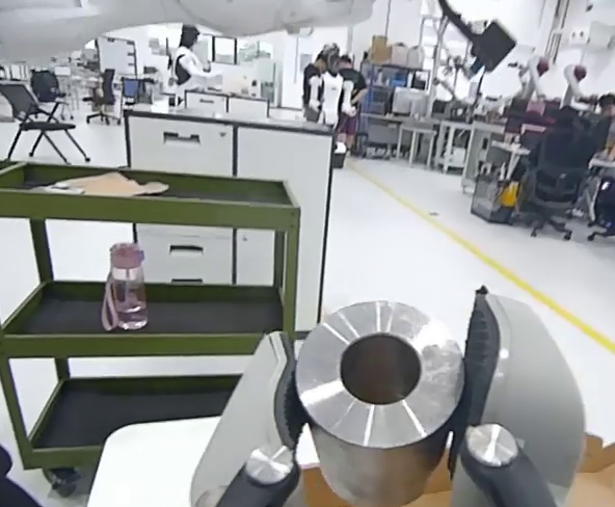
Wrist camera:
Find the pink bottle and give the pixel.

(127, 288)

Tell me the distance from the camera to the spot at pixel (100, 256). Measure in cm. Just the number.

291

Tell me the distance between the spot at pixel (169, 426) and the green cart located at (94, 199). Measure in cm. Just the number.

58

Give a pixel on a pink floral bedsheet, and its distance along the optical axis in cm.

no pink floral bedsheet visible

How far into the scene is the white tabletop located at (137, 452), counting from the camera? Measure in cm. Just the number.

62

